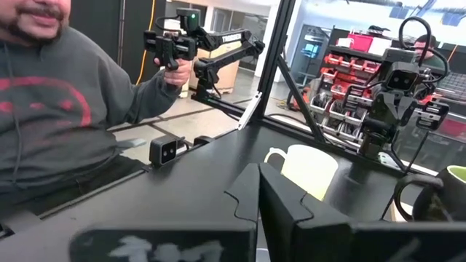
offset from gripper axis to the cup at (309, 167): 10.7 centimeters to the right, 12.8 centimeters down
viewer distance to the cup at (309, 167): 37.1 centimeters
